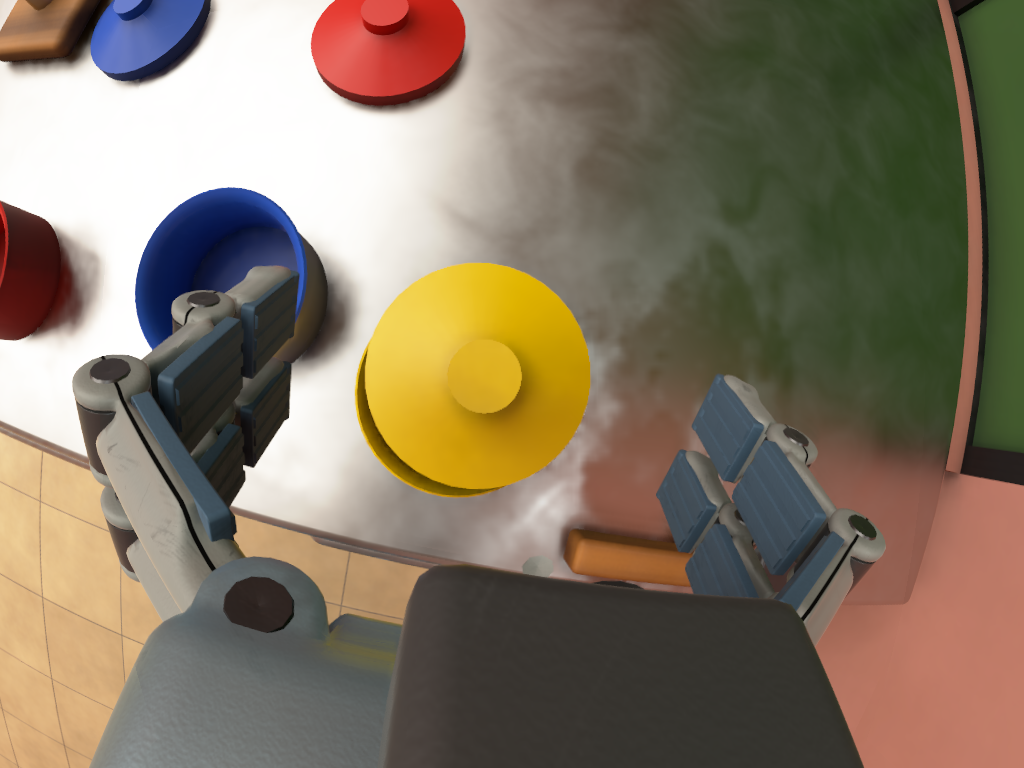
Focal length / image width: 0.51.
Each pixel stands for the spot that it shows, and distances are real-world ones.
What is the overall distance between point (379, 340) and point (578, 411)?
0.298ft

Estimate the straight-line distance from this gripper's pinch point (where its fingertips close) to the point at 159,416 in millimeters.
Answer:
96

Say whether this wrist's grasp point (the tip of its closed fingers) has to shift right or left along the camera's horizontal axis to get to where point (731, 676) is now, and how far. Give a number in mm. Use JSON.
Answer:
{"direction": "right", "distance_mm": 19}

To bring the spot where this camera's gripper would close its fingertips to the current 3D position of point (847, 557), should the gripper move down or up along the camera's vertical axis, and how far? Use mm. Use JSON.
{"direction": "down", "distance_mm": 30}

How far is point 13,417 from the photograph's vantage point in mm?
249

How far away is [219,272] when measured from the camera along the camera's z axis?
0.883 feet

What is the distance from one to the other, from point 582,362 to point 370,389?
0.302ft

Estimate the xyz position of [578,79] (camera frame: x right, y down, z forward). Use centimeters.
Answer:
(4.3, -19.7, 29.9)

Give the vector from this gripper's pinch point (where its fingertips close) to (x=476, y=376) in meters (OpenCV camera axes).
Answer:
(-0.009, -0.006, 0.047)

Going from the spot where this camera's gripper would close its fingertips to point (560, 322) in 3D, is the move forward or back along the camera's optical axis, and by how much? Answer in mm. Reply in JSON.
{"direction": "forward", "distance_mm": 75}

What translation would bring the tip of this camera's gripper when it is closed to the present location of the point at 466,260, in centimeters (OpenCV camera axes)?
(-2.2, -7.3, 14.2)

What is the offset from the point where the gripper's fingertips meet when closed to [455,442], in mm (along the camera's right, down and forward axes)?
(-19, 21, 64)

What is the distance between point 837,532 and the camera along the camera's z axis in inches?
3.54

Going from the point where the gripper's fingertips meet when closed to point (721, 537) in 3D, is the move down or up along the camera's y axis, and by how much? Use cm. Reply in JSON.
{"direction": "down", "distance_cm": 3.7}

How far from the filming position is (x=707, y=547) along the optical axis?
0.130m

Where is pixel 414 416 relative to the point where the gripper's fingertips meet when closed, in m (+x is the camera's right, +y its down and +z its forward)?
(-0.036, 0.010, 0.063)

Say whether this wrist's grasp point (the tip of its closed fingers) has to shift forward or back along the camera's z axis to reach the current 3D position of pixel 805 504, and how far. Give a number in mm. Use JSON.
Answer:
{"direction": "back", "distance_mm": 52}

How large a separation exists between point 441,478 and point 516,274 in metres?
0.093

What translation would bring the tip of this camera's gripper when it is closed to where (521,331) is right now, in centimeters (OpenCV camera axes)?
(0.8, -2.5, 6.5)

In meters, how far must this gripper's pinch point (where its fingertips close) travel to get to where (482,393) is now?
0.048
